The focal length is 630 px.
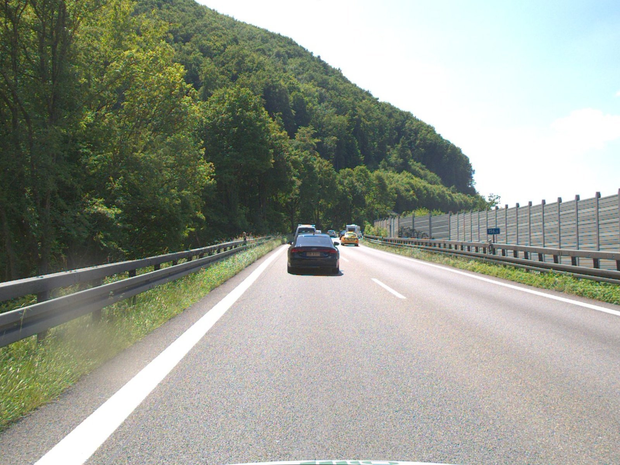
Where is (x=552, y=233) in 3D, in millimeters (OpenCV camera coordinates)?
(12333, 39, 31673)

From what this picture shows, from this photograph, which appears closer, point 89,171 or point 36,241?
point 36,241

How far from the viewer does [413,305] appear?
43.7 feet

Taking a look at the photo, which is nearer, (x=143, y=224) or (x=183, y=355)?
(x=183, y=355)

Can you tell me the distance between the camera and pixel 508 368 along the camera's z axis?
7.26 metres

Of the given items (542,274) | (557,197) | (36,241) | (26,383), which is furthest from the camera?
(557,197)

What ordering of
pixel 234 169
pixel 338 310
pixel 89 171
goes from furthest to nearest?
pixel 234 169 → pixel 89 171 → pixel 338 310

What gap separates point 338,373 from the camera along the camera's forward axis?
22.7ft

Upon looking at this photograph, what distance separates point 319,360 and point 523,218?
30.9 metres

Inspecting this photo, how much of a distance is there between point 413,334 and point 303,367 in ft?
9.59

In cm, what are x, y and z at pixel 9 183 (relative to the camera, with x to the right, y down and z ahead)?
(-839, -129, 1751)

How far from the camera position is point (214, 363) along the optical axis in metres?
7.28

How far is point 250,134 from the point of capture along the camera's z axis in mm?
68544

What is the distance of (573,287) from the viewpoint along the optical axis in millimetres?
16878

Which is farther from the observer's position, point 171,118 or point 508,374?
point 171,118

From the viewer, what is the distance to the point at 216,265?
19.7m

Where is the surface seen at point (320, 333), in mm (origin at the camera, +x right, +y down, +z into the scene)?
(154, 1458, 9452)

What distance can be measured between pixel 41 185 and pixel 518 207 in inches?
1060

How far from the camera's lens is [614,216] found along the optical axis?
1000 inches

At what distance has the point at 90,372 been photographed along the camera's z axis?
21.7ft

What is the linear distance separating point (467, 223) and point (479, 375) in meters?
42.4

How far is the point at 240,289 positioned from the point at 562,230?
20043 millimetres

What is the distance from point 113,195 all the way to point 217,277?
815cm
